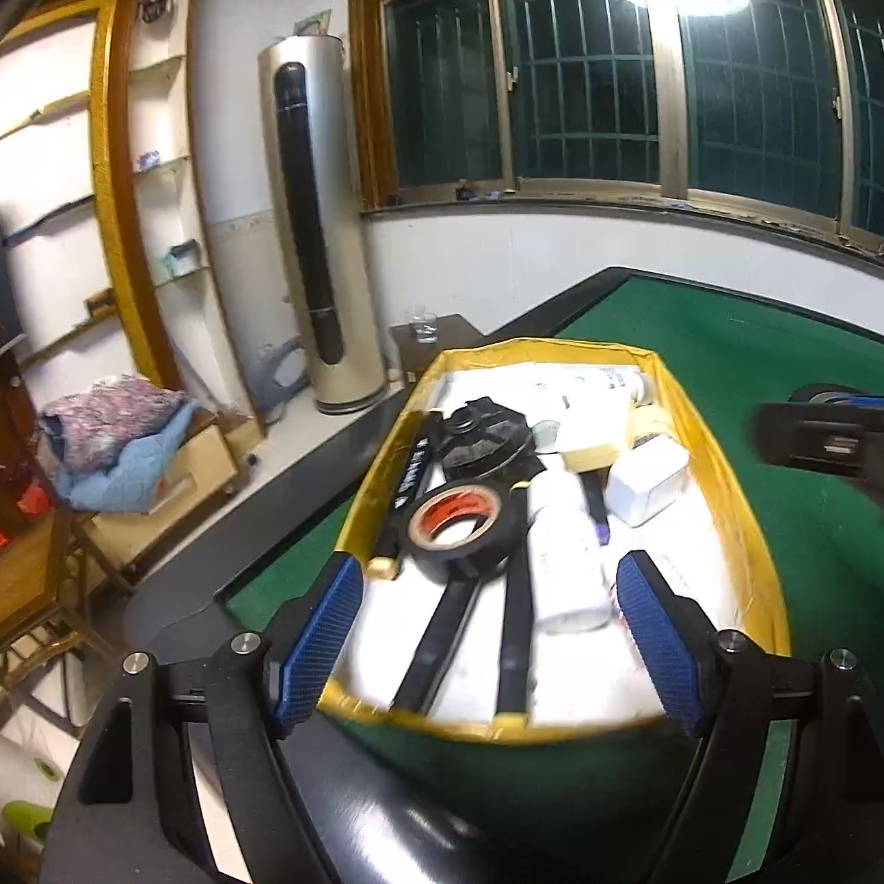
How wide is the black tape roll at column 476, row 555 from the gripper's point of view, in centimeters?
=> Somewhere near 5.4 centimeters.
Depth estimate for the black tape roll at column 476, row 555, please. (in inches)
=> Close to 7.1 inches.
